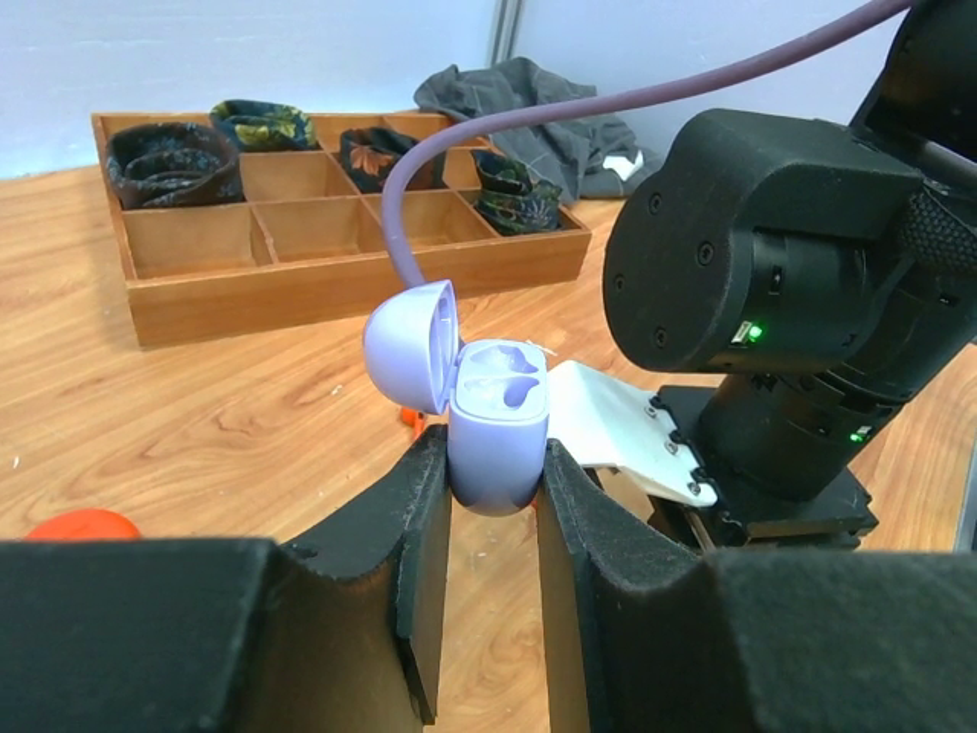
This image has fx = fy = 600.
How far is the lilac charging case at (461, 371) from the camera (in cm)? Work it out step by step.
Physical span ≈ 4.6 cm
Opposite edges: (404, 292), (538, 478)
Span in the image = √((538 - 404)² + (478 - 292)²) = 229 px
Distance = focal length × physical span / span in the image = 600 × 4.6 / 229 = 12.1 cm
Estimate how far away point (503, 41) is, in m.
0.869
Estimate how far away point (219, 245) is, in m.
0.437
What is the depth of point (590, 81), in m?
0.827
